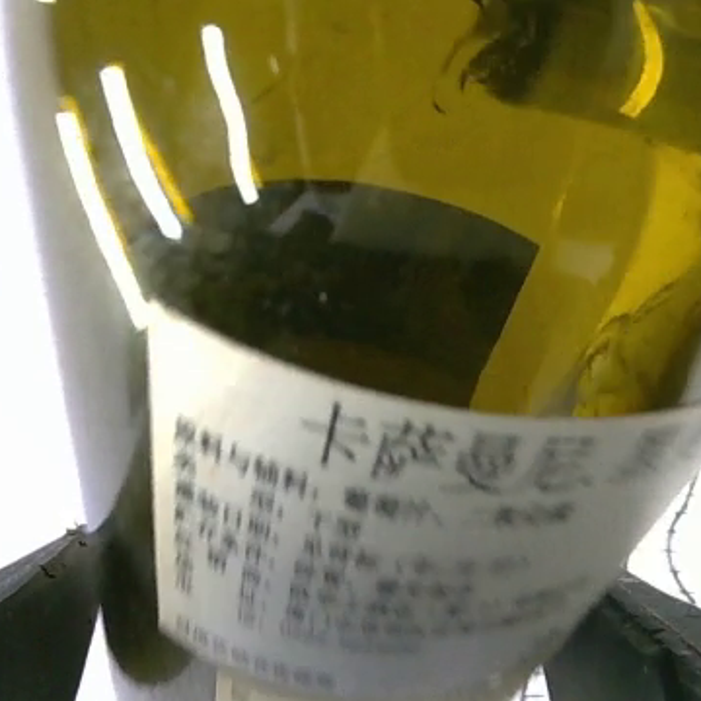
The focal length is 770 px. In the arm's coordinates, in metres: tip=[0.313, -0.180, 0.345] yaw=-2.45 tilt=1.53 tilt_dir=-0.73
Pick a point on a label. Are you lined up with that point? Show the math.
Label: at (384, 546)
Going straight down, the gripper lands: right of the image
Error right in the image ≈ 0.074 m, ignoring height (the point only appears left of the landing spot because of the viewpoint)
Error up in the image ≈ -0.033 m
Image right, in the arm's axes = (cos(yaw), sin(yaw)) = (cos(-2.45), sin(-2.45)) = (-0.770, -0.638)
Image up, in the arm's axes = (-sin(yaw), cos(yaw)) = (0.638, -0.770)
Move = error right × image right + error up × image up = 0.074 × (-0.770, -0.638) + (-0.033) × (0.638, -0.770) = (-0.078, -0.022) m
Goal = tip + move = (0.313, -0.180) + (-0.078, -0.022) = (0.235, -0.202) m
Length of the move = √((-0.078)² + (-0.022)²) = 0.081 m
Lined up (within 0.02 m)? 0.081 ≥ 0.02, so no
